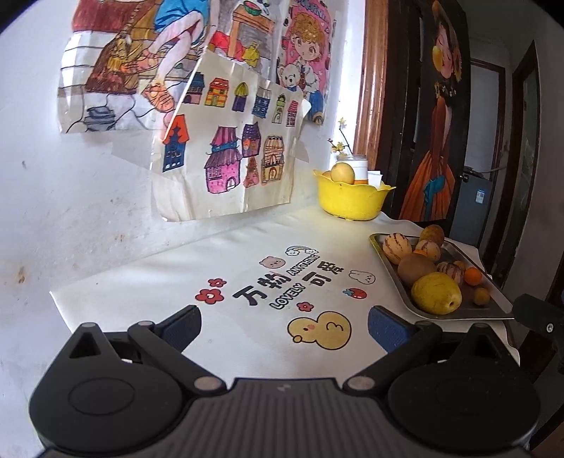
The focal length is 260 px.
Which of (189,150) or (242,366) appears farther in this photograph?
(189,150)

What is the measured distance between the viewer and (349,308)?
0.292 metres

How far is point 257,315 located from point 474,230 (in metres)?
2.078

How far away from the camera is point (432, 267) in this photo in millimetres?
325

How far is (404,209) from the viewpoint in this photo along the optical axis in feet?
3.382

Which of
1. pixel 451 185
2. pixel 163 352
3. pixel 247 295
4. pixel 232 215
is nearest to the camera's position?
pixel 163 352

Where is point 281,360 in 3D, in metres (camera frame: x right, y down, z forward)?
(-0.002, 0.098, 0.206)

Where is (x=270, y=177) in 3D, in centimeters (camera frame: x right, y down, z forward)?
(-2.8, -14.1, 53.2)

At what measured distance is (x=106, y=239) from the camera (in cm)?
27.9

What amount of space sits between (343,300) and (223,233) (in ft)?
0.821

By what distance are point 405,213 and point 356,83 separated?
0.607 m

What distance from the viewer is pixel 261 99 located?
0.435 meters

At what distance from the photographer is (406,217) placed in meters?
1.073

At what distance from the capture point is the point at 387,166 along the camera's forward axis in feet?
2.874

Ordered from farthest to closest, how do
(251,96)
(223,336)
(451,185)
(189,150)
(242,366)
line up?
(451,185) > (251,96) > (189,150) > (223,336) > (242,366)

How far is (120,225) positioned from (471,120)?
2717 millimetres

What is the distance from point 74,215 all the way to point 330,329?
318 millimetres

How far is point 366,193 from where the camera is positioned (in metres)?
0.579

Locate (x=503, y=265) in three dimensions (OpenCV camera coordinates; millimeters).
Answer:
(2044, 197, 1797)

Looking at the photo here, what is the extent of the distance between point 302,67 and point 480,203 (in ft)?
5.993

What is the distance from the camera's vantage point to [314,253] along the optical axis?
1.424 feet

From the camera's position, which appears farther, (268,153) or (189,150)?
(268,153)

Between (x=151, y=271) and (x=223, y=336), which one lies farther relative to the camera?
(x=151, y=271)
